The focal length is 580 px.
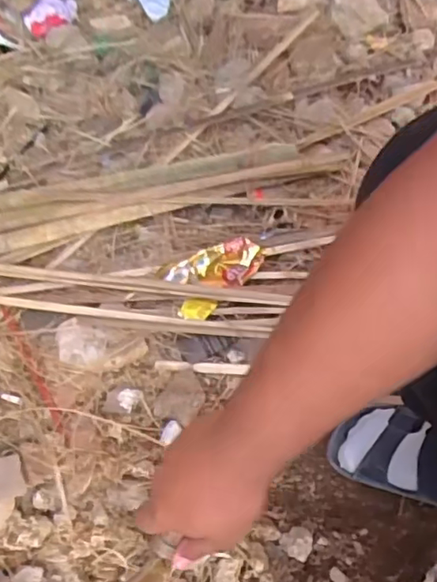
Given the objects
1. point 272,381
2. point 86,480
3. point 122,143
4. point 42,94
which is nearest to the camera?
point 272,381

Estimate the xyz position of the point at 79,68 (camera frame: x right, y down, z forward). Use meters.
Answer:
(-0.237, -0.378, 1.115)

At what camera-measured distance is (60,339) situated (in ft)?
2.579

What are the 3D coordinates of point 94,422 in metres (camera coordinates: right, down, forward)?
(-0.155, 0.167, 0.731)

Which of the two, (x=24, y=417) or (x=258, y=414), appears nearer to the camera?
(x=258, y=414)

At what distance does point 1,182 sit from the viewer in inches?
37.82

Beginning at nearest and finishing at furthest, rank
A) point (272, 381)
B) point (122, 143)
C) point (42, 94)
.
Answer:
point (272, 381), point (122, 143), point (42, 94)

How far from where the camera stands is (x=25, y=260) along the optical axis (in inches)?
34.35

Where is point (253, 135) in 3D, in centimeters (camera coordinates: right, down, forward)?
(5.8, -24.0, 97.1)

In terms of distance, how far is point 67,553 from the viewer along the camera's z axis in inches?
25.21

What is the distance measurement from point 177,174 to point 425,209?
25.65 inches

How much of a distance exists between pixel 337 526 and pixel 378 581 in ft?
0.254

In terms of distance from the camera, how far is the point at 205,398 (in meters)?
0.760

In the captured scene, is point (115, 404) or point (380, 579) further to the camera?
point (115, 404)

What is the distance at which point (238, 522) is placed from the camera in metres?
0.392

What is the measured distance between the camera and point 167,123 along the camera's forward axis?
1.002m

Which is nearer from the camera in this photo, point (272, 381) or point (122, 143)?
point (272, 381)

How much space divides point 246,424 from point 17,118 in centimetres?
87.6

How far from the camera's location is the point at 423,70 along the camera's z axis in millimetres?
1024

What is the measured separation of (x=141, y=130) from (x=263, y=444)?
731mm

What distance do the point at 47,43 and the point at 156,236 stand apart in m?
0.471

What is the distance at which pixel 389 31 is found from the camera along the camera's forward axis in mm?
1081

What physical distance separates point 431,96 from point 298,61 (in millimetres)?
228
